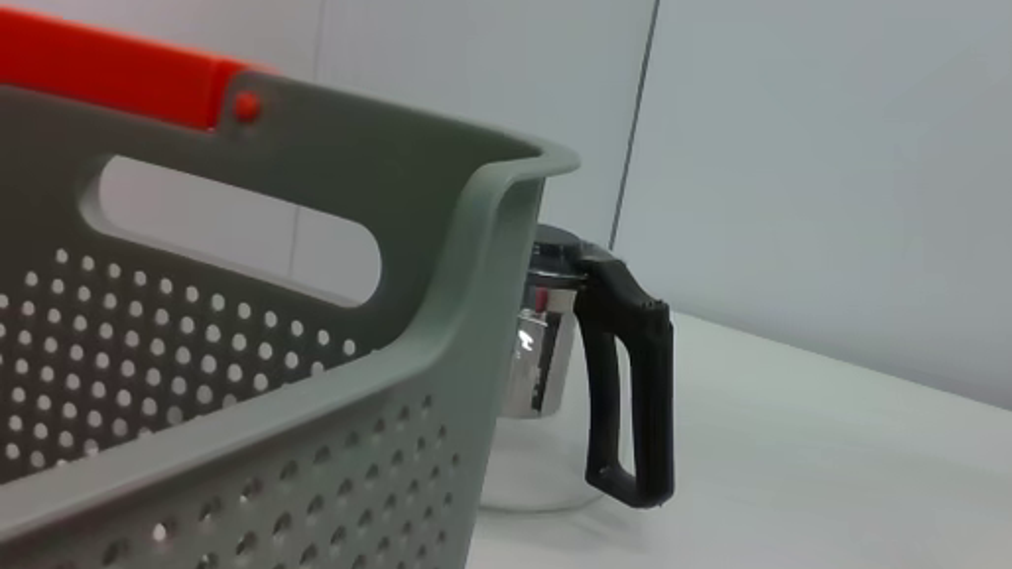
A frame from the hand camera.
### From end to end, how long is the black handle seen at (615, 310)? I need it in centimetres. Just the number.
10.6

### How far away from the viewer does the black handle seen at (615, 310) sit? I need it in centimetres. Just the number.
51.3

